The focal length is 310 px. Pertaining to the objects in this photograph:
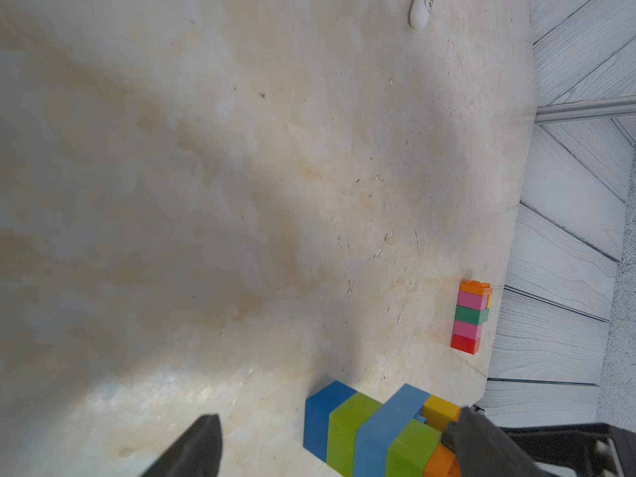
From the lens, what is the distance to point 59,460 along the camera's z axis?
9.6cm

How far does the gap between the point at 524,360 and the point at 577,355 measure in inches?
4.10

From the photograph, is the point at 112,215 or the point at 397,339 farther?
the point at 397,339

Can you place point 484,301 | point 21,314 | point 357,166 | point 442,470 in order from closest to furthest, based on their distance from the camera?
point 21,314 < point 442,470 < point 357,166 < point 484,301

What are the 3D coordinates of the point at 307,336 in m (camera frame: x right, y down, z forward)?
(-0.005, 0.055, 0.180)

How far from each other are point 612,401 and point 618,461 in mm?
711

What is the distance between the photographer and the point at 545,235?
0.715m

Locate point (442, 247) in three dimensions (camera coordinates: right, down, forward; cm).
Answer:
(14.3, 1.1, 34.2)

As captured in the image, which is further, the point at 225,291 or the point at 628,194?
the point at 628,194

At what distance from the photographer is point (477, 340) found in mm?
403

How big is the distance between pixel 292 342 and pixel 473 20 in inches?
14.32

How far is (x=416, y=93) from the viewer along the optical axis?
9.82 inches

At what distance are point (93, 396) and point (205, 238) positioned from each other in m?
0.060

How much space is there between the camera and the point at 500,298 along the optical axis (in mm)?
714

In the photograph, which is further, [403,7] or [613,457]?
[403,7]

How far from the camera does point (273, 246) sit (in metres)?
0.152

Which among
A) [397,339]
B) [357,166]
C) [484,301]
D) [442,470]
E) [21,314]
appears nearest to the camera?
[21,314]

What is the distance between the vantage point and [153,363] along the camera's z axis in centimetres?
11.4

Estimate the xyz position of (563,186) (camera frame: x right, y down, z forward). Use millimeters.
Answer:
(590, -116, 714)

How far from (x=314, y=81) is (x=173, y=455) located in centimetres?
15.5

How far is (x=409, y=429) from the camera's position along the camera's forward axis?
0.543 feet

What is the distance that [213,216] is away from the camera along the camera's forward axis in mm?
126

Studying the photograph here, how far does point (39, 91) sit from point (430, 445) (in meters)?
0.204
